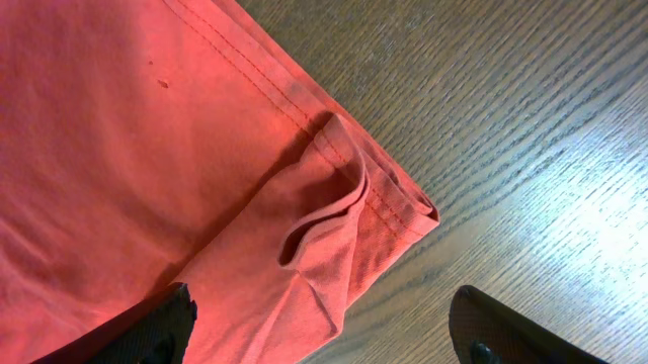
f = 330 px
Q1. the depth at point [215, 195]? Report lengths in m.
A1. about 0.16 metres

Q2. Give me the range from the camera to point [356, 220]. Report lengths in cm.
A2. about 15 centimetres

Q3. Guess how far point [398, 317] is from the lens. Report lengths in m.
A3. about 0.16 metres

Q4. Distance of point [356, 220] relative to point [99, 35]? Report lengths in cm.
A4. about 15 centimetres

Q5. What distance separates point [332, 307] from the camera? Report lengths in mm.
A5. about 157 millimetres

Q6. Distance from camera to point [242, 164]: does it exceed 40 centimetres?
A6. no

